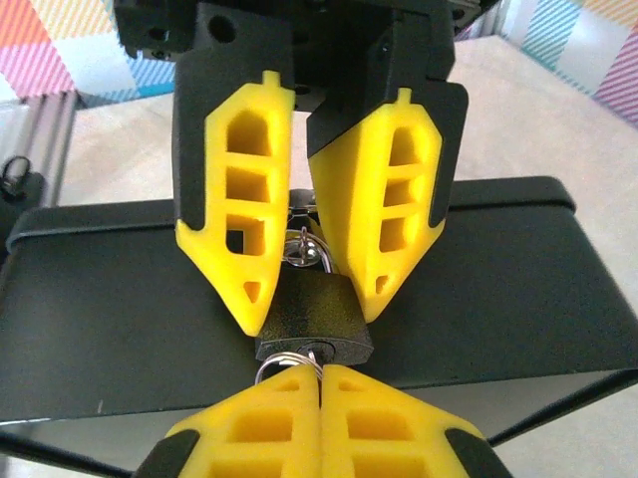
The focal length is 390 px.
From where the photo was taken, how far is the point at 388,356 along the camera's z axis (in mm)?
127

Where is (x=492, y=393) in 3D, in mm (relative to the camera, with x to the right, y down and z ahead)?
(61, 52, 132)

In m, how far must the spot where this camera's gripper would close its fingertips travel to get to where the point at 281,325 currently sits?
0.019

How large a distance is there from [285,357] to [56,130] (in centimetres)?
58.9

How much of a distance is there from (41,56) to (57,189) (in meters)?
0.258

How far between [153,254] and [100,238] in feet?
0.082

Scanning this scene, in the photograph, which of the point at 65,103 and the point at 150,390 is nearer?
the point at 150,390

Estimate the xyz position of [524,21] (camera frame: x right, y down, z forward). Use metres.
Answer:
(0.356, -0.371, 0.656)

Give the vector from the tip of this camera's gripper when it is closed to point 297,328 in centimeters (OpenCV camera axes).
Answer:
(-0.6, -1.2, 0.9)

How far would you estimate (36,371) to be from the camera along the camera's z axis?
0.123 m

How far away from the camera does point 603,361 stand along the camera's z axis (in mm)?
125

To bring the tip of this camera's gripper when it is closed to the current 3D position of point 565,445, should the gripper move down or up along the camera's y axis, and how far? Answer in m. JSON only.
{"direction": "down", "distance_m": 0.105}

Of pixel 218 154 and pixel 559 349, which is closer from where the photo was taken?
pixel 218 154

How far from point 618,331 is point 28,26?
2.377 feet

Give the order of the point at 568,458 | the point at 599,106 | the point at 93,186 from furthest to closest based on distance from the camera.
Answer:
1. the point at 599,106
2. the point at 93,186
3. the point at 568,458

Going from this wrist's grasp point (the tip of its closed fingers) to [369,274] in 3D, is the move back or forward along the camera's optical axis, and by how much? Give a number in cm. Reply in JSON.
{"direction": "forward", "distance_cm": 1.9}

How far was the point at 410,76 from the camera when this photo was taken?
9.7 cm

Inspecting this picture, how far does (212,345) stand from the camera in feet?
0.420

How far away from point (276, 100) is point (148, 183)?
16.46 inches

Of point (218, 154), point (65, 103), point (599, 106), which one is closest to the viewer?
point (218, 154)

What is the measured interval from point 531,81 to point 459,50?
0.136 m

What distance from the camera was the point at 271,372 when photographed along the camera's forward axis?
0.351ft

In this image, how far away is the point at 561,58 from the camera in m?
0.602

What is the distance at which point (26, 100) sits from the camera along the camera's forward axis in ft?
1.962

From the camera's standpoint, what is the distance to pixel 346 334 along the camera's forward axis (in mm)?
105

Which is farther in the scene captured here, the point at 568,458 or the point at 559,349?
the point at 568,458

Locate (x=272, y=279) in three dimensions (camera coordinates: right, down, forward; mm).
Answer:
(-11, 10, 99)
